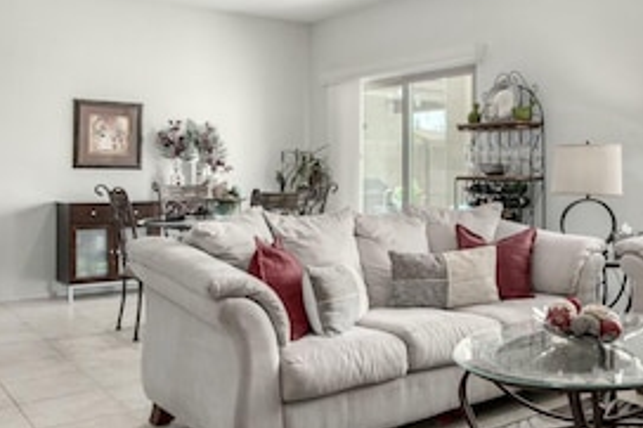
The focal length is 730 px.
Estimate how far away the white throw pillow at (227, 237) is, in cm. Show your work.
Edge pixels: (182, 240), (272, 240)
Actual size ≈ 38.5 cm
Apparent size = 272 - 182 = 90 px
Depth = focal length * actual size / apparent size = 730 * 38.5 / 90 = 312.3 cm
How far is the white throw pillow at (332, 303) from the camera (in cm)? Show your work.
Edge pixels: (335, 263), (335, 333)
Actual size ≈ 28.6 cm
Apparent size = 333 - 263 = 70 px
Depth = focal length * actual size / apparent size = 730 * 28.6 / 70 = 298.3 cm
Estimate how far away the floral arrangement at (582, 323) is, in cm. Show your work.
Edge pixels: (541, 315), (622, 325)
Actual size ≈ 27.5 cm
Apparent size = sqrt((622 - 541)^2 + (325 - 315)^2) = 82 px
Depth = focal length * actual size / apparent size = 730 * 27.5 / 82 = 244.8 cm
